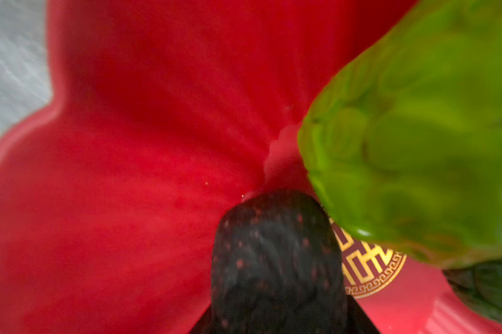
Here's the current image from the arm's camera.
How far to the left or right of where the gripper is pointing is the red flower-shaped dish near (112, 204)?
56 mm left to line up with the red flower-shaped dish near (112, 204).
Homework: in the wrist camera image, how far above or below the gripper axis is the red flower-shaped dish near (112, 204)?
I'd say 50 mm up.
